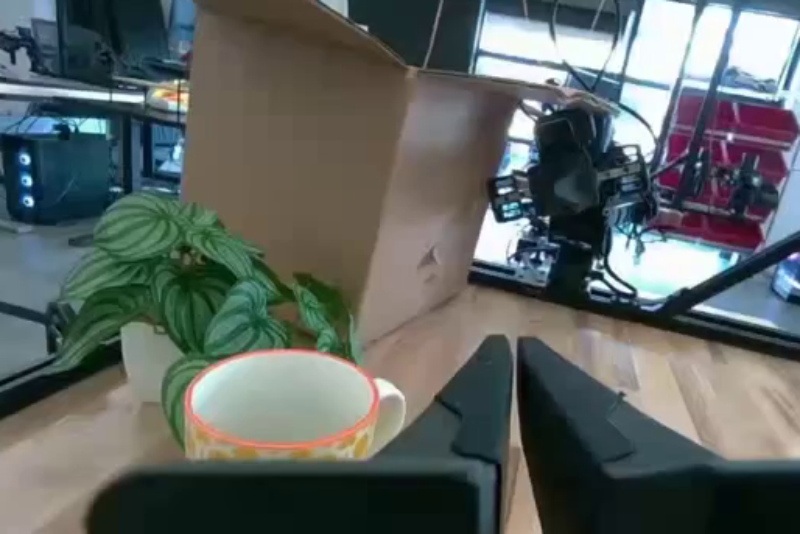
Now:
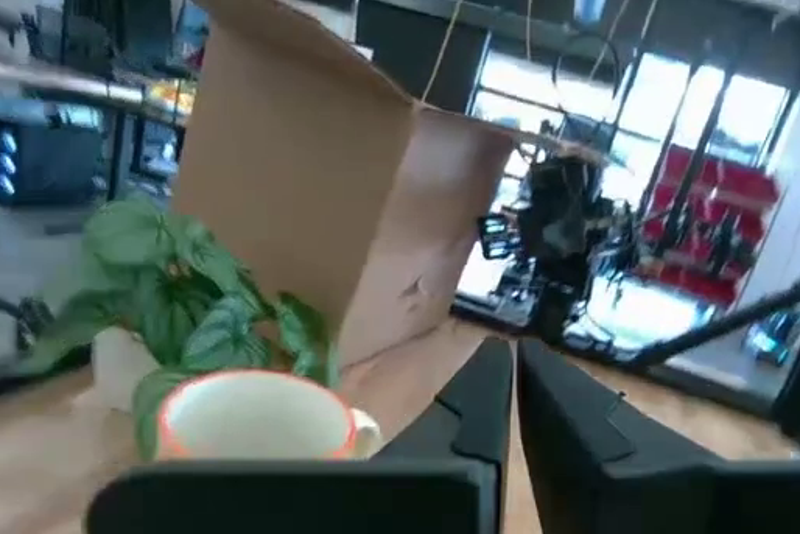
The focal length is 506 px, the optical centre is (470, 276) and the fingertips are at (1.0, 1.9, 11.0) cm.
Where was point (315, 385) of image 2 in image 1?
[337, 360]
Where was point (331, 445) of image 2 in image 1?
[354, 418]
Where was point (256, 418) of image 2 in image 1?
[279, 398]
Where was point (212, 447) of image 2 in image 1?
[237, 430]
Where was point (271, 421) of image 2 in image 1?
[294, 399]
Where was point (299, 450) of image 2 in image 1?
[322, 426]
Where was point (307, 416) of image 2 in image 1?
[330, 392]
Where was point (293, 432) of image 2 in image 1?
[316, 408]
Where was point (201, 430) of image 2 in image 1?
[226, 414]
